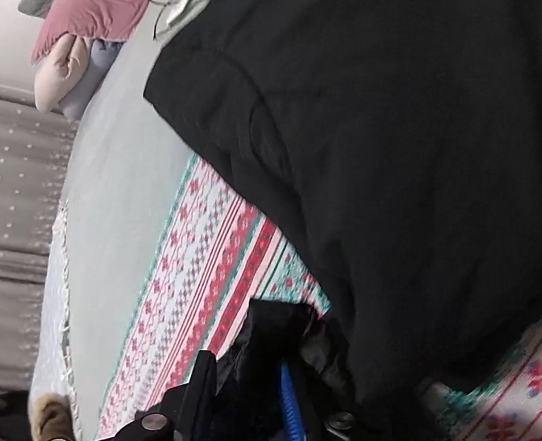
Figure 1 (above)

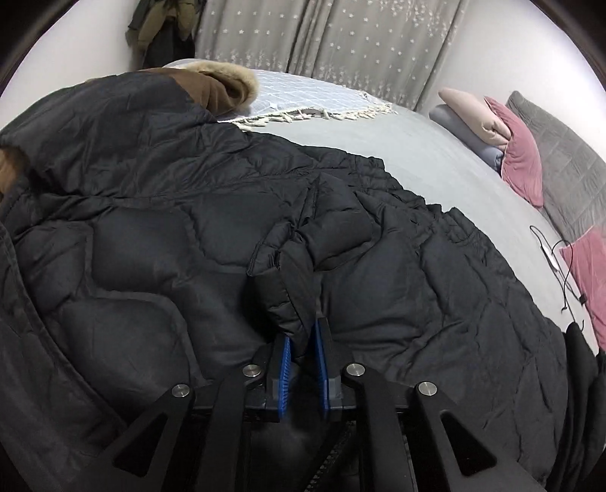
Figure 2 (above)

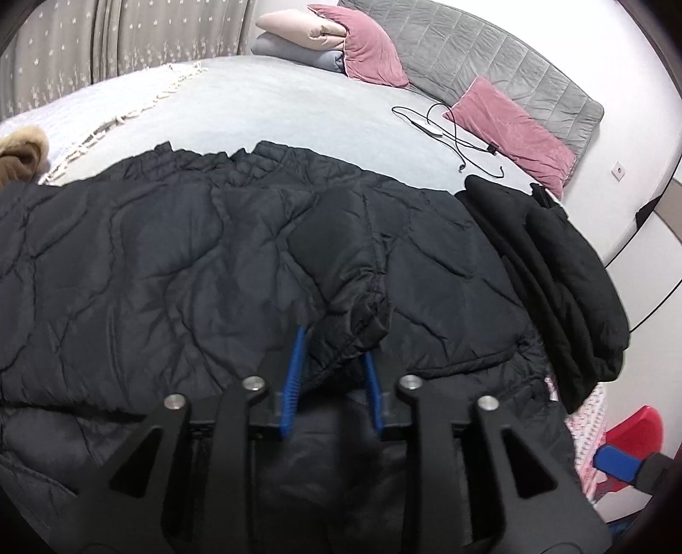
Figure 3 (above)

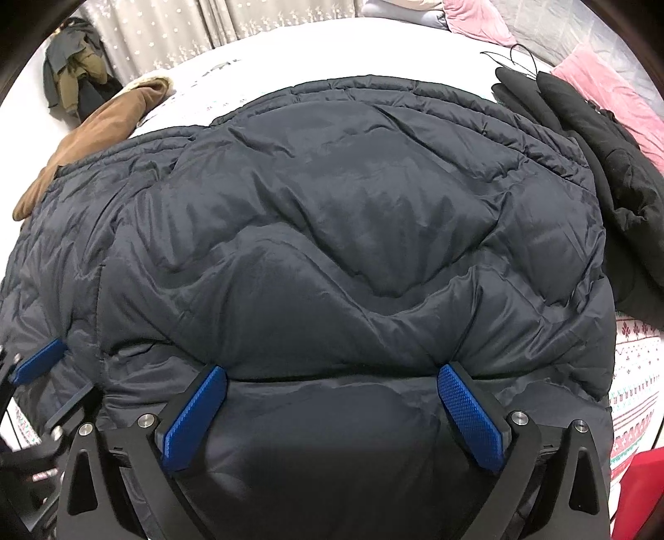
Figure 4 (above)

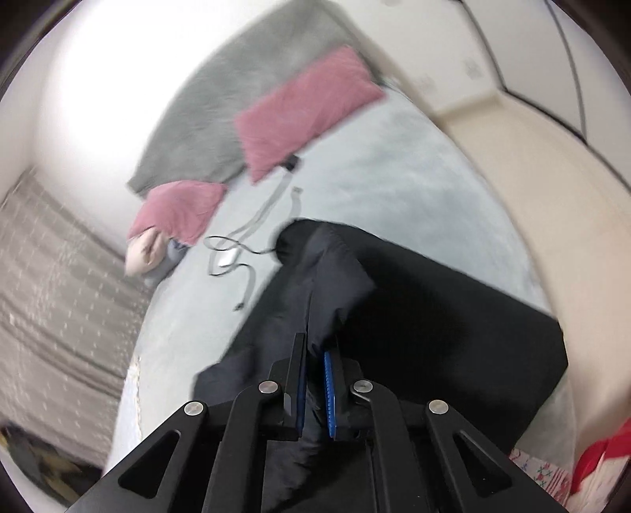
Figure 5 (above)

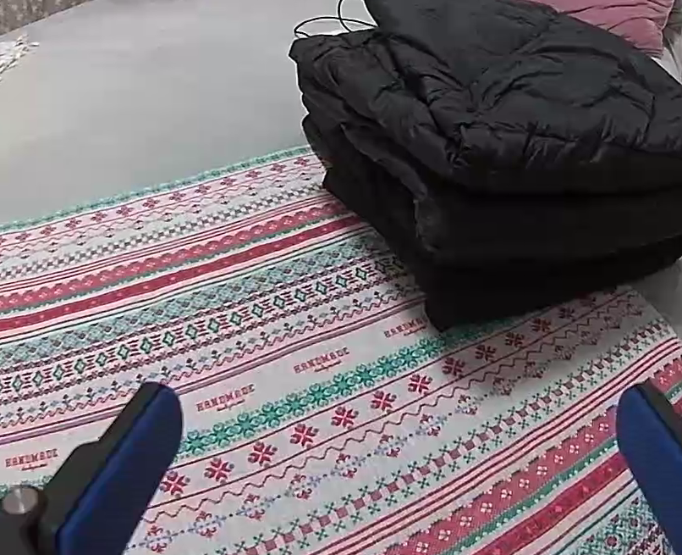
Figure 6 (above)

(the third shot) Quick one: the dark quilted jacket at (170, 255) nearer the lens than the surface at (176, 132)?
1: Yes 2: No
1
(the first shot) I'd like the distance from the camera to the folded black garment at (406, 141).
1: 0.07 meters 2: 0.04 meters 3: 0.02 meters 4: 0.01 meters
1
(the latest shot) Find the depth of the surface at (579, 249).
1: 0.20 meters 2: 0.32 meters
2
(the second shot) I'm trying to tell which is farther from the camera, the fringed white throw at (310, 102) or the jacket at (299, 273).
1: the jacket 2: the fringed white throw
2
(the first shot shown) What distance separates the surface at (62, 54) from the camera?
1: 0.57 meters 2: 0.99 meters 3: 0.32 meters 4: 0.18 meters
2
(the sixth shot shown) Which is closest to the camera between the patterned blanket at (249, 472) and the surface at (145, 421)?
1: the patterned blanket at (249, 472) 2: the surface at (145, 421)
2
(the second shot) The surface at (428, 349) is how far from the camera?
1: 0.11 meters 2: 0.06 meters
1
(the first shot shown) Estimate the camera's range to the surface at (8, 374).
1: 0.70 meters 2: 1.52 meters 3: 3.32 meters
2
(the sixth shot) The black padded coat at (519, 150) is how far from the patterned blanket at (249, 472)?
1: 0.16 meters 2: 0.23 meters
2
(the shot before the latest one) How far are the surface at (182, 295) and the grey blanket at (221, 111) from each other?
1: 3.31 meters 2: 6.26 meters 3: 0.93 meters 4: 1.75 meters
3
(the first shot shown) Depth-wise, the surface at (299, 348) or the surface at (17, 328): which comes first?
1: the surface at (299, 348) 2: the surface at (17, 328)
1
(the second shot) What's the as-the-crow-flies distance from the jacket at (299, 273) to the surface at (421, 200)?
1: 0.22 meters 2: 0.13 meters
1
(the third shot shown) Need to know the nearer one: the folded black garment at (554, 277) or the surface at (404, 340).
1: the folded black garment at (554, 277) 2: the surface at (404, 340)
2
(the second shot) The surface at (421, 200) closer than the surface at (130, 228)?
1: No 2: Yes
1
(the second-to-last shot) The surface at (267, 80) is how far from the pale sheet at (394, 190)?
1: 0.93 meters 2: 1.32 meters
1
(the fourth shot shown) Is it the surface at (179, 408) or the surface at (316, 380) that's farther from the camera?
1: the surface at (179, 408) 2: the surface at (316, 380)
2
